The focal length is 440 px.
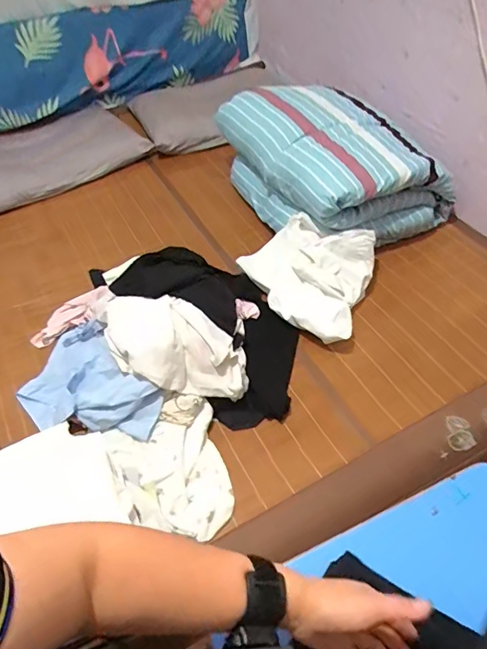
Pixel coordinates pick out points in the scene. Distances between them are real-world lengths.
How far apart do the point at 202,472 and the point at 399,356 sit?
0.563 metres

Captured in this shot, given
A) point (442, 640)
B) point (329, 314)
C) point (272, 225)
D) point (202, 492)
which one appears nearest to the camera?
point (442, 640)

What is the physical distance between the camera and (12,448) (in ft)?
2.278

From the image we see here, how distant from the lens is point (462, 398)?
1.031m

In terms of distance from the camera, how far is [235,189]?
1.594 meters

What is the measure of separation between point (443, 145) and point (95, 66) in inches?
54.69

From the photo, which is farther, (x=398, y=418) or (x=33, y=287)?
(x=33, y=287)

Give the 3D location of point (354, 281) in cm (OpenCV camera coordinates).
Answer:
(30.4, -11.8, 121.5)

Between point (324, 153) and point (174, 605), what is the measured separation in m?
1.145

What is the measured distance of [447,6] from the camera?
1257 millimetres

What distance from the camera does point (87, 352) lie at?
1.070 metres

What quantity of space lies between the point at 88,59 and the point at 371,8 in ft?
3.591

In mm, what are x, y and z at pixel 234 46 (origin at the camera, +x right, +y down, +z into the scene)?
(-43, -1286, 2050)

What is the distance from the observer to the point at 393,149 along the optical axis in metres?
1.229

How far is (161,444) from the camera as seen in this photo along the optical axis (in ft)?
3.082

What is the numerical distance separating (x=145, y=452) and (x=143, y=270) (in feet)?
1.389

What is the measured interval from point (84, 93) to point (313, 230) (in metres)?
1.330

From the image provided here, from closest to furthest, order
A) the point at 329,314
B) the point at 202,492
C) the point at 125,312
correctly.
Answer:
1. the point at 202,492
2. the point at 125,312
3. the point at 329,314

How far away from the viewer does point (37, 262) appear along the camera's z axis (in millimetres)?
1276

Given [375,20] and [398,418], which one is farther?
[375,20]

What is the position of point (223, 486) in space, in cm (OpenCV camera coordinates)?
(-4.1, 33.4, 91.4)

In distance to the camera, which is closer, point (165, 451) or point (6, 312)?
point (165, 451)

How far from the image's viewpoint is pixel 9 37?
5.134 ft
